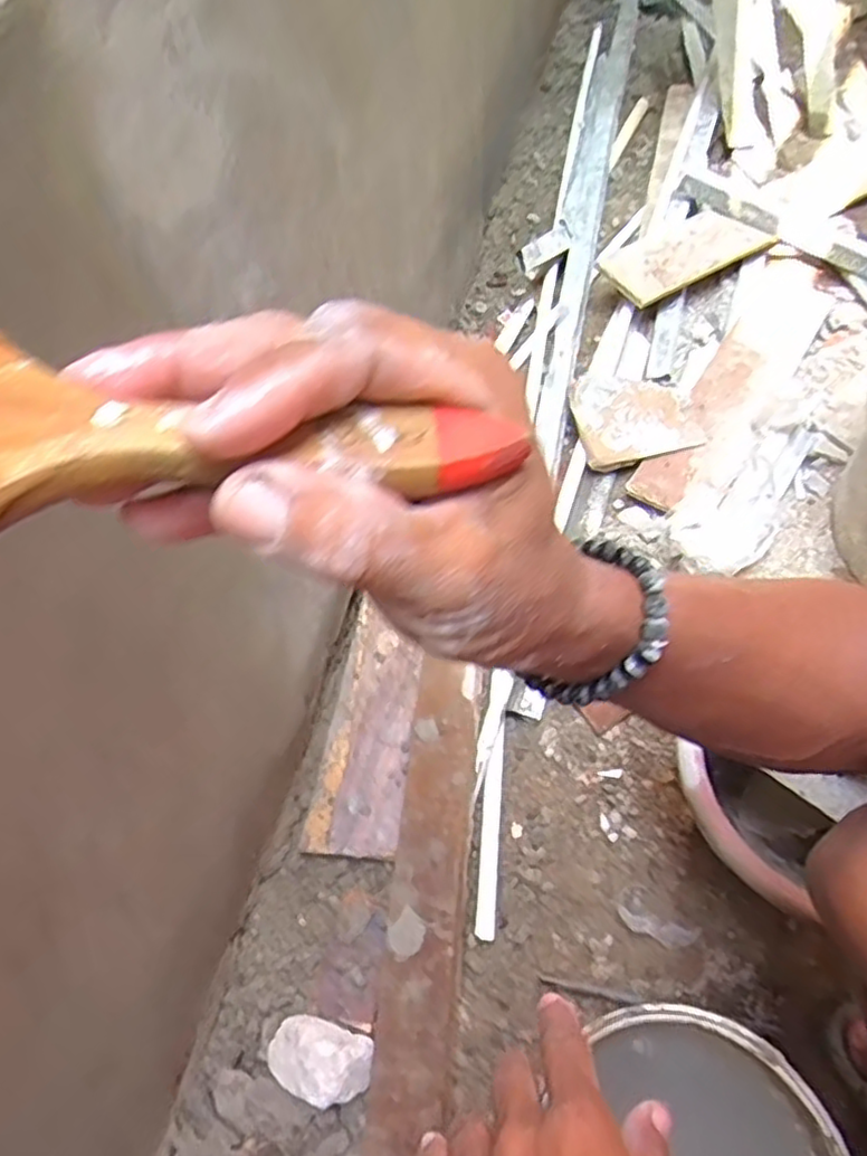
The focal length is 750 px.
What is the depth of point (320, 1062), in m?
0.559
